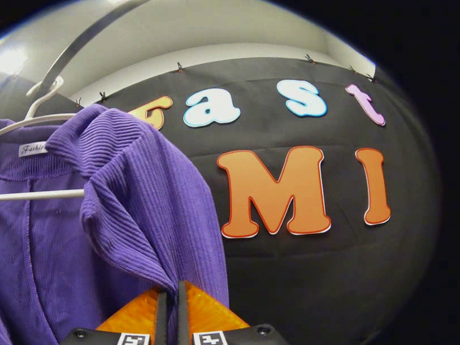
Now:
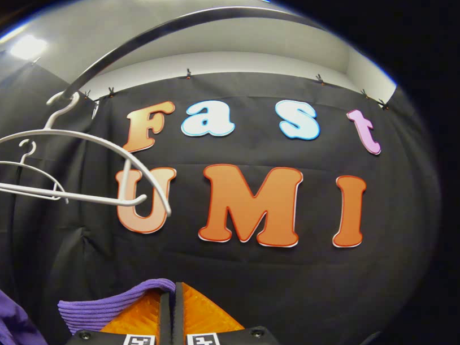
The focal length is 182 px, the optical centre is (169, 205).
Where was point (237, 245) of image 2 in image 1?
[266, 239]
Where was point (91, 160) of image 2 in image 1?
hidden
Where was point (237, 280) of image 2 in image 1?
[272, 277]
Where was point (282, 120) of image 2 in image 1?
[287, 99]
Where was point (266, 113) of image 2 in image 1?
[269, 94]
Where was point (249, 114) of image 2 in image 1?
[252, 97]
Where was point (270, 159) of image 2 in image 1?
[285, 139]
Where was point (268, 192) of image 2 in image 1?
[290, 175]
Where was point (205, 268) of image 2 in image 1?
[236, 269]
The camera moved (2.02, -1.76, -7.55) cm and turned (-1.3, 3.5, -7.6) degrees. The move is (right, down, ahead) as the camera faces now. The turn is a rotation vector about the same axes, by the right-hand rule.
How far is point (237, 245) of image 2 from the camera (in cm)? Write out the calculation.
Same point in image 1: (266, 239)
Lens distortion: too large to triangulate
Depth by eye: about 61.3 cm
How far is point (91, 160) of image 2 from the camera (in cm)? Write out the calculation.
Same point in image 1: hidden, so can't triangulate
Depth by eye: about 99.5 cm
